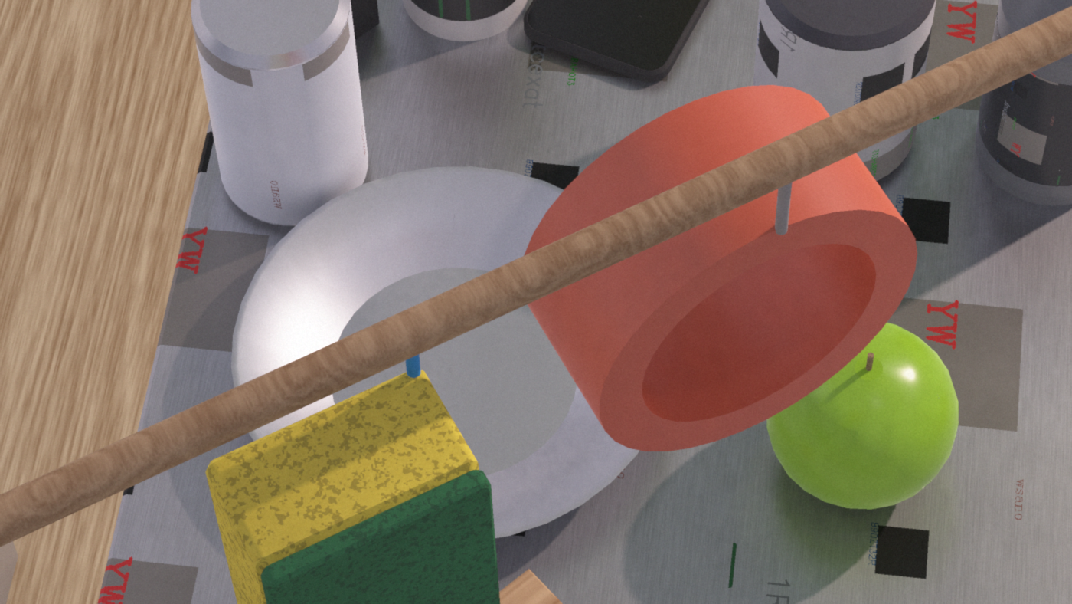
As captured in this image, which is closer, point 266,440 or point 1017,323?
point 266,440

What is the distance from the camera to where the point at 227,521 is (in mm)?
749

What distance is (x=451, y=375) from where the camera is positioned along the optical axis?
1.265 m

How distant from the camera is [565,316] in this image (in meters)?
0.828

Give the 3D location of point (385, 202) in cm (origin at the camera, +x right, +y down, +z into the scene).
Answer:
(-6.6, -4.3, 129.4)

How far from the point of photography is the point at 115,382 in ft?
7.616

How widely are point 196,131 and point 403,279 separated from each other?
1.188 meters

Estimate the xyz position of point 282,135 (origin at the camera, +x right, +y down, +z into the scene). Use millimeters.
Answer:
(-107, -70, 1250)

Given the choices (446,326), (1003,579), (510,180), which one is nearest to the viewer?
(446,326)

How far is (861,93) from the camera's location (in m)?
1.252

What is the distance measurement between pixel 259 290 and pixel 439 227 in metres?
0.086

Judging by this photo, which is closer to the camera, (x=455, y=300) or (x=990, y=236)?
(x=455, y=300)

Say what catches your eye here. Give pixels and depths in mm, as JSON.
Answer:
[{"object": "can", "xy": [282, 102], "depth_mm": 1231}]

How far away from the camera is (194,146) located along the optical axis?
244.2 cm

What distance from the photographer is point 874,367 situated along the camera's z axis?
118.3 centimetres

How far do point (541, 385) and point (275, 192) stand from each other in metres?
0.144

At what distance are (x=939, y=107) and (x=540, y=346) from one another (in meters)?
0.510

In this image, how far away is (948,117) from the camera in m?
1.338
